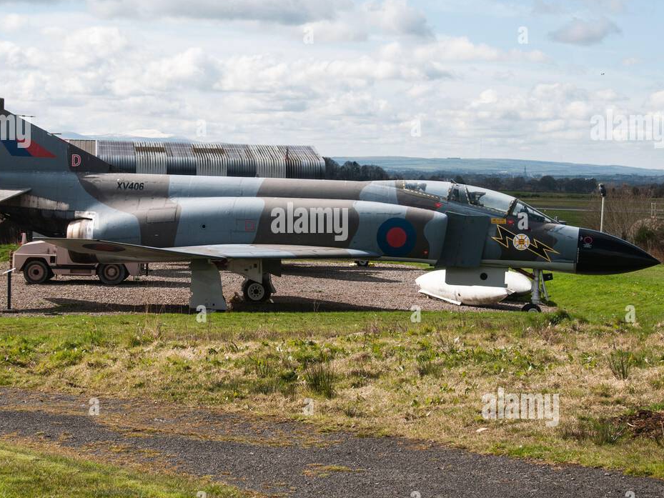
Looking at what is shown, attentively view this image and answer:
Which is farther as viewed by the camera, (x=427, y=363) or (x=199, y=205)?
(x=199, y=205)

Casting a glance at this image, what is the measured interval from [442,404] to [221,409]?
3126 millimetres

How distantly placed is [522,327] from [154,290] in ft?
40.7

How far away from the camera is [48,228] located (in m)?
24.8

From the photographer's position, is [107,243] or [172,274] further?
[172,274]

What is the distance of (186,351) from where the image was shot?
592 inches

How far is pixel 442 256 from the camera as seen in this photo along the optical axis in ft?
75.8

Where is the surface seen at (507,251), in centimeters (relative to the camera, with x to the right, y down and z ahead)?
(456, 8, 2283)

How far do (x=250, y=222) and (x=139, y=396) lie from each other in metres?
10.5

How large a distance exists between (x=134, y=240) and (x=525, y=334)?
11.7 metres

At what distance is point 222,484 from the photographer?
8622mm

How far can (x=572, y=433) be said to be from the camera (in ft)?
35.5

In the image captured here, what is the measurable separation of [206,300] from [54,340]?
21.0ft

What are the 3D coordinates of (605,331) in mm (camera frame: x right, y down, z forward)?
(5135, 1557, 16549)

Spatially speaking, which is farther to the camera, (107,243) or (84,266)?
(84,266)

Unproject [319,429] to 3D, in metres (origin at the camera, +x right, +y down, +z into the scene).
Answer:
(-0.16, 2.33, 11.26)

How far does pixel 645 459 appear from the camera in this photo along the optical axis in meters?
9.66

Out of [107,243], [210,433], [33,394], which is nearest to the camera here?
[210,433]

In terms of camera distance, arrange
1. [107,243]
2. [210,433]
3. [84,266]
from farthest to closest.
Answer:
[84,266] → [107,243] → [210,433]

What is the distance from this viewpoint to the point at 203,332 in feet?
54.7

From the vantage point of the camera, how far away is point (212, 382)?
43.7 ft

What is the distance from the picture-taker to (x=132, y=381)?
13558 mm

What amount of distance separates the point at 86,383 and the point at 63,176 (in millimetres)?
12486
